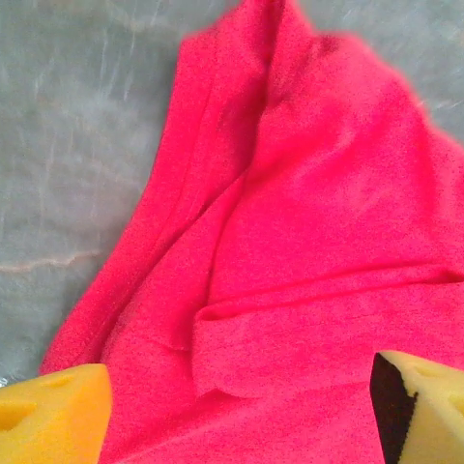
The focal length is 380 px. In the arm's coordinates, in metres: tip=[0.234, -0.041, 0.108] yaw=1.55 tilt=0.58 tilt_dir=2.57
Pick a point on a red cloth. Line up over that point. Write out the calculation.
Red cloth: pixel (312, 231)
Going straight down, the gripper lands at: (180, 315)
Error right in the image ≈ 0.068 m
Error up in the image ≈ 0.038 m
Image right, in the arm's axes = (cos(yaw), sin(yaw)) = (cos(1.55), sin(1.55)) = (0.021, 1.000)
Image up, in the arm's axes = (-sin(yaw), cos(yaw)) = (-1.000, 0.021)
Move = error right · image right + error up · image up = 0.068 · (0.021, 1.000) + 0.038 · (-1.000, 0.021) = (-0.037, 0.069) m
Target = tip + move = (0.234, -0.041) + (-0.037, 0.069) = (0.197, 0.028) m
Length of the move = √((-0.037)² + 0.069²) = 0.078 m
Lined up already (within 0.02 m)? 0.078 ≥ 0.02, so no
